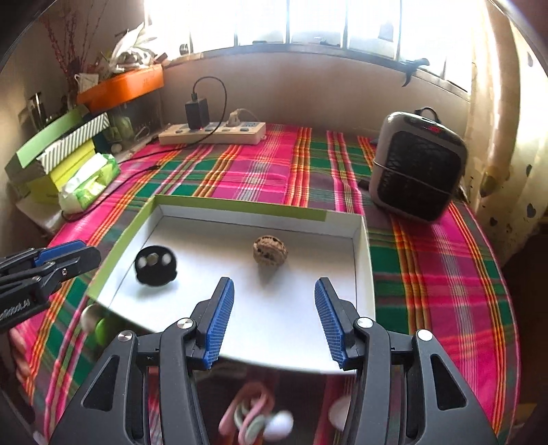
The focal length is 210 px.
In image coordinates, is the small grey heater located right or left of the walnut?
Answer:
Right.
Relative to where the small grey heater is in the frame, is the walnut up or down?
Answer:
Down.
Which way along the image's horizontal axis does the small grey heater need to go to meet the charger? Reply with left or right.
Answer:
Left.
Compared with the walnut, is the charger down or up in the picture?
Answer:
Up.
Suppose the charger doesn't move. Would the walnut have to travel farther from the camera or closer to the camera to reach it?
Answer:
Farther.
Is the walnut too wide to fit between gripper fingers opened all the way to 1 cm? Yes or no?
Answer:
Yes.
